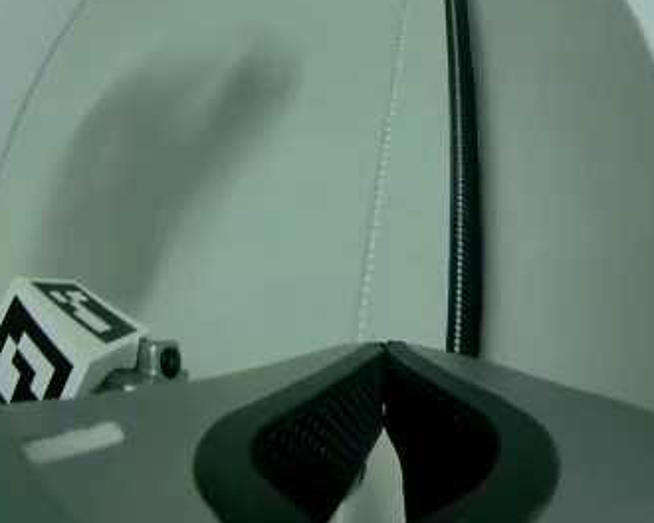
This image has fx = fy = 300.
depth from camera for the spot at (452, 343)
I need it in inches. Its depth is about 9.6 in.
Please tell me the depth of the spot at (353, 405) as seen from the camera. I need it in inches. The camera is 3.7 in from the spot at (353, 405).
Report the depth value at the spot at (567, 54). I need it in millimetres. The spot at (567, 54) sits about 87 mm away.
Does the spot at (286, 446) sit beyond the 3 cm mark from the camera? yes
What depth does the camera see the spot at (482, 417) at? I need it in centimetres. Looks like 6.0 cm.
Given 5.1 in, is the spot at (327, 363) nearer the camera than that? yes
